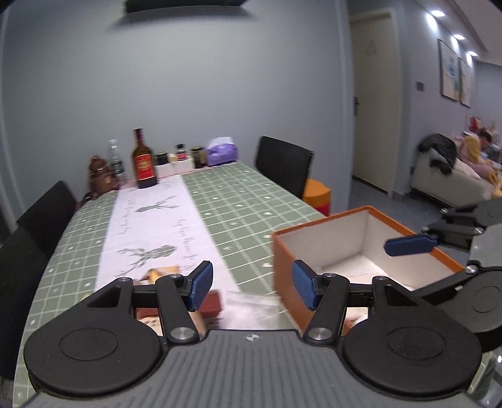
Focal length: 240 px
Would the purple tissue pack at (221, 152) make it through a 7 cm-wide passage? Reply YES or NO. NO
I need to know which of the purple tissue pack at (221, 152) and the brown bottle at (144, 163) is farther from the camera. purple tissue pack
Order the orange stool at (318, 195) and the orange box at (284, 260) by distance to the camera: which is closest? orange box
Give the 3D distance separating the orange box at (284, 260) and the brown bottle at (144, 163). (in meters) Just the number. 0.795
